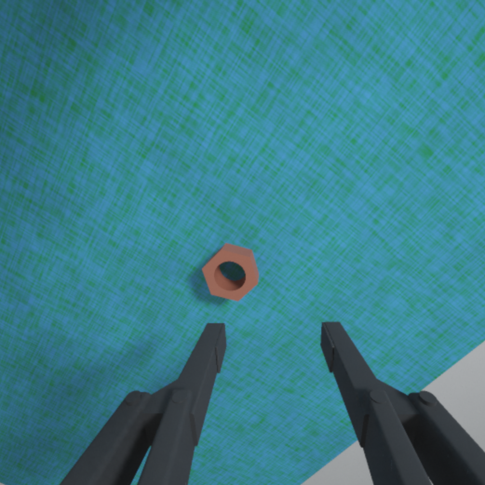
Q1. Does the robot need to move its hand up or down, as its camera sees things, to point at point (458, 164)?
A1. Up

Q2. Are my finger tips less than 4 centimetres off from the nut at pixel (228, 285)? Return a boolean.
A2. False

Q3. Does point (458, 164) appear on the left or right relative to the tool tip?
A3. Right

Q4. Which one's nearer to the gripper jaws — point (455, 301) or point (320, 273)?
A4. Point (320, 273)

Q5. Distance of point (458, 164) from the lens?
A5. Approximately 16.8 centimetres

